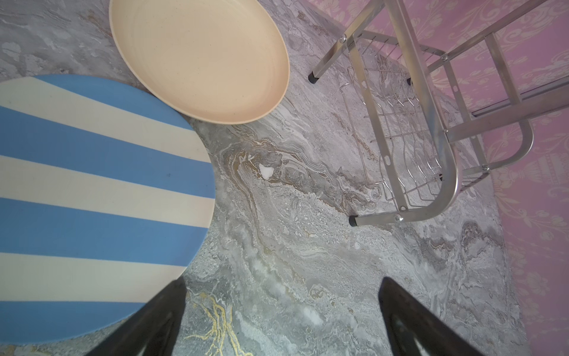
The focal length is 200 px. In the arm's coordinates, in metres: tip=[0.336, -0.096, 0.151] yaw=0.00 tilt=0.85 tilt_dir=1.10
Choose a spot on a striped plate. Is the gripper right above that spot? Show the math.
Striped plate: at (107, 186)
Going straight down, the gripper lands at: (219, 258)
Gap right in the picture ≈ -0.104 m
Gap up in the picture ≈ 0.063 m
Picture right, in the arm's axes = (cos(yaw), sin(yaw)) = (cos(0.00), sin(0.00)) = (1.000, 0.000)
Picture up, in the arm's axes = (-sin(yaw), cos(yaw)) = (0.000, 1.000)
Move = gap right * picture right + gap up * picture up = -0.104 * (1.000, 0.000) + 0.063 * (0.000, 1.000) = (-0.104, 0.063) m
New position = tip + move = (0.336, -0.096) + (-0.104, 0.063) = (0.232, -0.033) m
Length of the move = sqrt((-0.104)^2 + 0.063^2) = 0.122 m
Lined up (within 0.02 m)? 0.122 >= 0.02, so no
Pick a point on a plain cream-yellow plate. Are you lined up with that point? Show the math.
Plain cream-yellow plate: at (204, 51)
Going straight down, the gripper lands at: (219, 258)
Gap right in the picture ≈ -0.037 m
Gap up in the picture ≈ 0.233 m
Picture right, in the arm's axes = (cos(yaw), sin(yaw)) = (cos(0.00), sin(0.00)) = (1.000, 0.000)
Picture up, in the arm's axes = (-sin(yaw), cos(yaw)) = (0.000, 1.000)
Move = gap right * picture right + gap up * picture up = -0.037 * (1.000, 0.000) + 0.233 * (0.000, 1.000) = (-0.037, 0.233) m
New position = tip + move = (0.336, -0.096) + (-0.037, 0.233) = (0.299, 0.137) m
Length of the move = sqrt((-0.037)^2 + 0.233^2) = 0.236 m
Lined up (within 0.02 m)? 0.236 >= 0.02, so no
